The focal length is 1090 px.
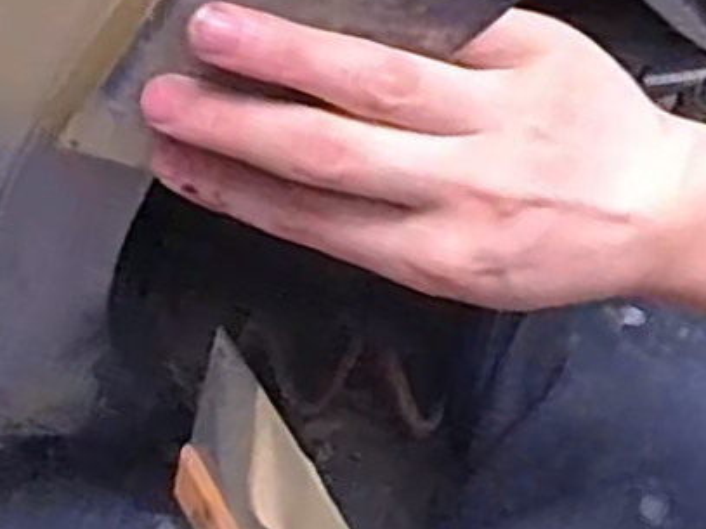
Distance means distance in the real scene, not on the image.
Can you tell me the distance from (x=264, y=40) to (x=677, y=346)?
1.214 feet

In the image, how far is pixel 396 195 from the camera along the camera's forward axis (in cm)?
29.6

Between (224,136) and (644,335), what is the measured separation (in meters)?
0.35

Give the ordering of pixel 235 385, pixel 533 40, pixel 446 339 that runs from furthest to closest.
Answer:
1. pixel 446 339
2. pixel 235 385
3. pixel 533 40

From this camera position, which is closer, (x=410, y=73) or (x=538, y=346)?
(x=410, y=73)

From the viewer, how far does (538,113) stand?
0.30 metres

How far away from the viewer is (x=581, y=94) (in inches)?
12.05

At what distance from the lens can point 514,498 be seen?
1.817 feet

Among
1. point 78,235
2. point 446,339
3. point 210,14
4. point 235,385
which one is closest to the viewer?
point 210,14

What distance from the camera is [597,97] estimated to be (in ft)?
1.01

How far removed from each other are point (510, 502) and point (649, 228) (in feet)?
0.85

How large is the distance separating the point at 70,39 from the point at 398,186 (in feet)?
0.32

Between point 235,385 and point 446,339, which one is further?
point 446,339

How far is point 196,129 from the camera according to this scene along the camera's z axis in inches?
11.67

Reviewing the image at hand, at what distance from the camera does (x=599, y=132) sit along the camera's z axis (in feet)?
1.02

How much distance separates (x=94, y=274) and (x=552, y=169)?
208 millimetres

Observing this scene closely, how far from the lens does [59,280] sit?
42.5 centimetres

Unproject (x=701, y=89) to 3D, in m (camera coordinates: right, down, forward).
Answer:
(0.193, -0.097, 0.634)

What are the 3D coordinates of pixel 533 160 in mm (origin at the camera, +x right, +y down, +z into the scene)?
(48, -28, 300)

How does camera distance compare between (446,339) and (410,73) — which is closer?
(410,73)

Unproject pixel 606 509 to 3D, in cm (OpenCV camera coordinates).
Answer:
(12.2, 11.9, 54.1)

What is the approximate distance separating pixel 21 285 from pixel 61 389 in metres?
0.13

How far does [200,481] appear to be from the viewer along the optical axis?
1.725 ft
